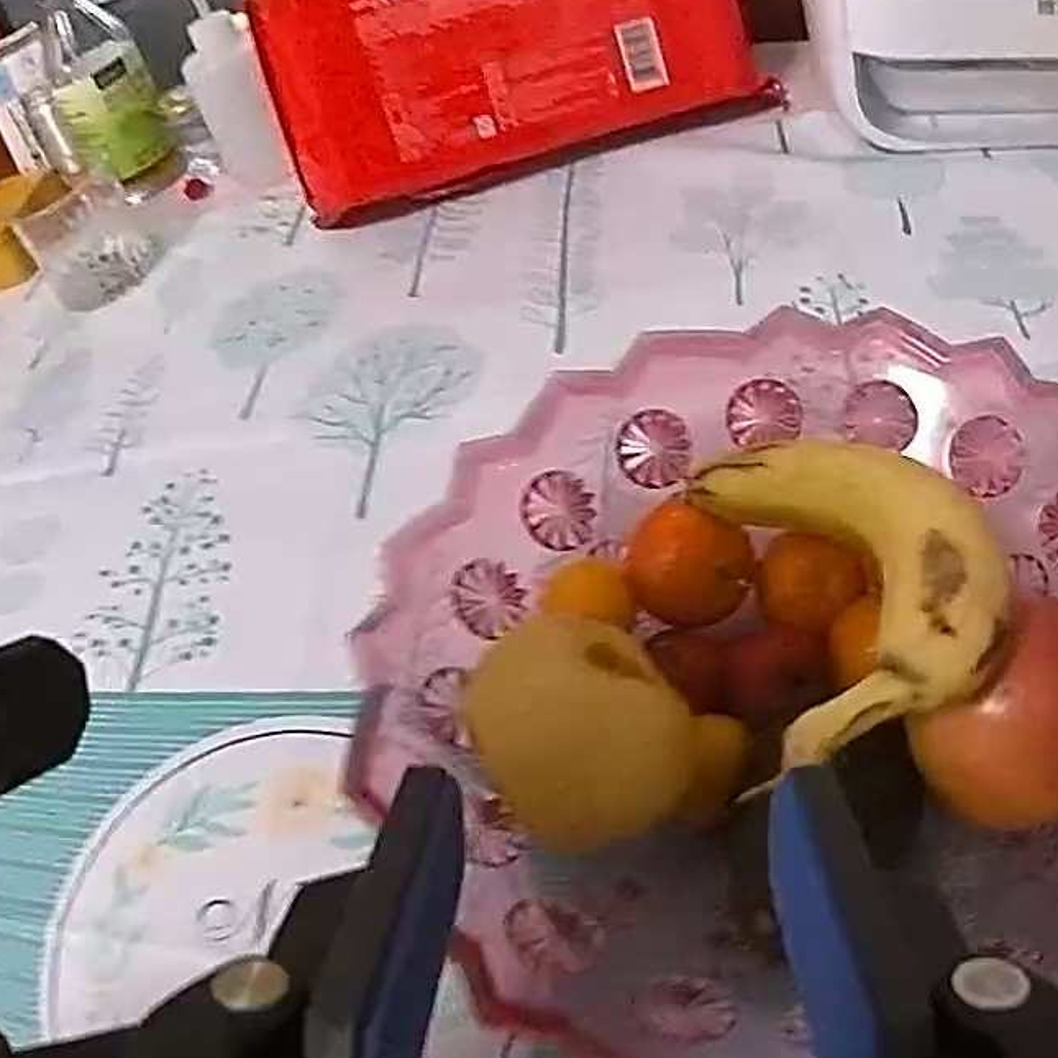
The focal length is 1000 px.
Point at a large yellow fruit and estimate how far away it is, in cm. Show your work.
Position in the image: (578, 732)
Edges: (512, 630), (646, 831)
Span in pixels = sqrt((646 - 512)^2 + (831 - 630)^2) = 242 px
Real span ≈ 6.8 cm
Depth = focal length * real span / span in pixels = 1000 * 6.8 / 242 = 28.1 cm
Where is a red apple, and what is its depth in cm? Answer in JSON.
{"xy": [1016, 753], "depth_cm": 24.8}
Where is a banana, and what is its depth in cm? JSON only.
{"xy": [934, 547], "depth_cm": 25.3}
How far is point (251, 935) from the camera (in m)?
0.324
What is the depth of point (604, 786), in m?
0.261
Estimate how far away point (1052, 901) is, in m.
0.248
